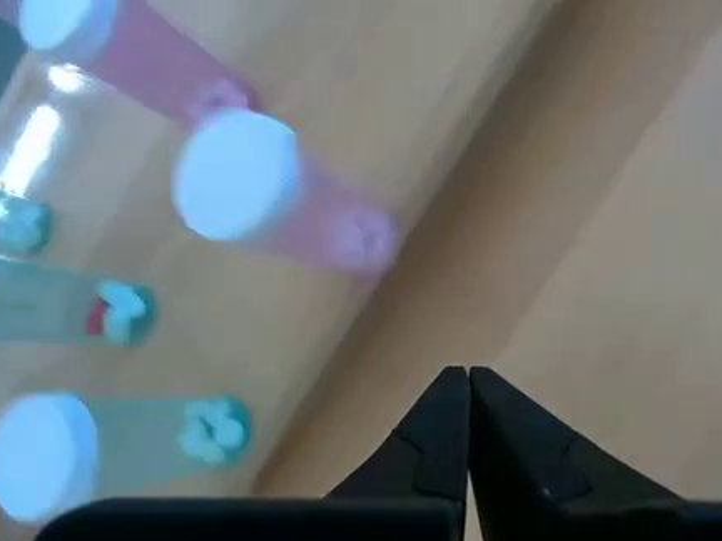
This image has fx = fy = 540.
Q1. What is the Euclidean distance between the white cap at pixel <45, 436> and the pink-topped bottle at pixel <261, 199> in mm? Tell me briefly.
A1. Roughly 73 millimetres in a straight line.

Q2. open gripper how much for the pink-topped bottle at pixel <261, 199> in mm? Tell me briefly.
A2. Looks like 23 millimetres.

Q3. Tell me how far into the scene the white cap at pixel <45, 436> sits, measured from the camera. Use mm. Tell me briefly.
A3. 118 millimetres from the camera.

